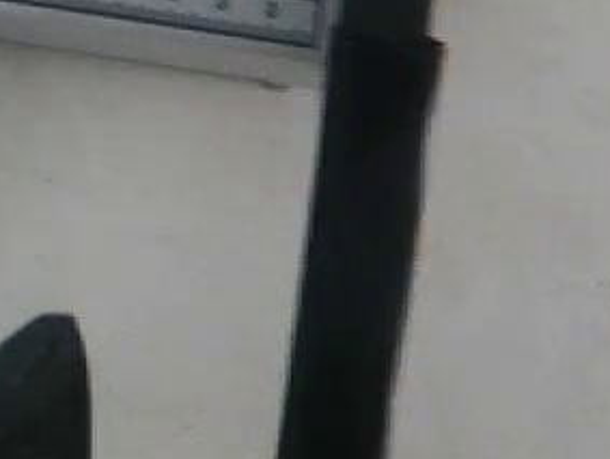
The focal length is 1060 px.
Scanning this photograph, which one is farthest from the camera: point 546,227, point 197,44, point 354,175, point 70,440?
point 546,227

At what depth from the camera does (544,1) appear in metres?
0.24

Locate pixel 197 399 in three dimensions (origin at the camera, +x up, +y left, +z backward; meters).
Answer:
(-0.037, 0.023, -0.245)

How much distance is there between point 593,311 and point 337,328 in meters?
0.09

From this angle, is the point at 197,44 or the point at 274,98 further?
the point at 274,98

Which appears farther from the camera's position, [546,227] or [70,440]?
[546,227]

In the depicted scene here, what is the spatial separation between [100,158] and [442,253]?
0.267 ft

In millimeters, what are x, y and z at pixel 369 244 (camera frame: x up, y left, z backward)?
(-2, -10, -171)

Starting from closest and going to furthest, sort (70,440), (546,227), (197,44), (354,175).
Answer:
1. (70,440)
2. (354,175)
3. (197,44)
4. (546,227)

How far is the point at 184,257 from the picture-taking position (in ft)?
0.81

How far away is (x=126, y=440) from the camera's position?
246mm

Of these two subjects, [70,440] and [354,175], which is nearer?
[70,440]

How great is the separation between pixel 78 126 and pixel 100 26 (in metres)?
0.04

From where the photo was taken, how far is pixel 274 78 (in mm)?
237

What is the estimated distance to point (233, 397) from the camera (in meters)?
0.24

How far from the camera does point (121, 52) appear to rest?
0.779 feet

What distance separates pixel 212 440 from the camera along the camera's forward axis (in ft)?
0.80

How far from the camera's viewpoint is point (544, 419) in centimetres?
24.0

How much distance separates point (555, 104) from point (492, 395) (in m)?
0.07

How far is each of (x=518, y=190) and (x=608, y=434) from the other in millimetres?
57

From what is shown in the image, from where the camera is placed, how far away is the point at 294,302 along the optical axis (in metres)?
0.24

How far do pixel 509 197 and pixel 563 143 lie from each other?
0.059ft

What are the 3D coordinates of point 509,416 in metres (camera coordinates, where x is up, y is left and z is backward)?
(-0.041, -0.045, -0.241)
